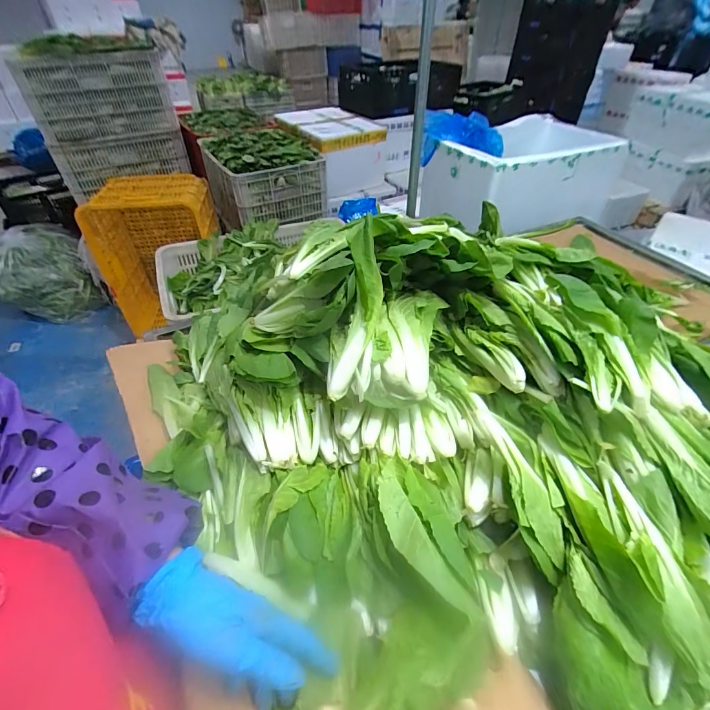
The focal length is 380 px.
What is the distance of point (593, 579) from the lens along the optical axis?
0.333m

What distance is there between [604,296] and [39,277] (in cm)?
202.0

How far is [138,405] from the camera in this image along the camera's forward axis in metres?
0.539

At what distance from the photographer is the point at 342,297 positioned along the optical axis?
395mm

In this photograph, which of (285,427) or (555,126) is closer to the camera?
(285,427)

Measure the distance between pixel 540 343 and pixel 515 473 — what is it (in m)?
0.132

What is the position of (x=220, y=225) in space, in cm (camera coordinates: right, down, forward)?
(-62.3, -59.9, 175.9)

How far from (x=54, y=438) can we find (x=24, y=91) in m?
1.719

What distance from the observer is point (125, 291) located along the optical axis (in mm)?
1467

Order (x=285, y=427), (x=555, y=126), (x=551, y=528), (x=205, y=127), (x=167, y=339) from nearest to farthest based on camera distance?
(x=551, y=528)
(x=285, y=427)
(x=167, y=339)
(x=555, y=126)
(x=205, y=127)

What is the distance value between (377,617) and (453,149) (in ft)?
3.654

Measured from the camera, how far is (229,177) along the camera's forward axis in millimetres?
1339

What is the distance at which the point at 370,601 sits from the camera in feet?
1.160

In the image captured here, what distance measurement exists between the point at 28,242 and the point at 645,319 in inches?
84.94

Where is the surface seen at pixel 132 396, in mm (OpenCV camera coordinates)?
(-322, 60, 549)

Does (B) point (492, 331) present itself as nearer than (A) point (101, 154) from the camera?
Yes

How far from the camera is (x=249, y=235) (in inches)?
44.66

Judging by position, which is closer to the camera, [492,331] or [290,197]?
[492,331]

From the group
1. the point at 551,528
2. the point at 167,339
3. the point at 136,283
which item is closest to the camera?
the point at 551,528

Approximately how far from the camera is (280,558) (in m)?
0.373

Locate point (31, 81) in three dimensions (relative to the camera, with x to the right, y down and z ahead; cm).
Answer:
(-113.3, -95.6, 132.6)

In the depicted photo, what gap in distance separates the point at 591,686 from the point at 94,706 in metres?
0.337

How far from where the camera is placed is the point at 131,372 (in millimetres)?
589
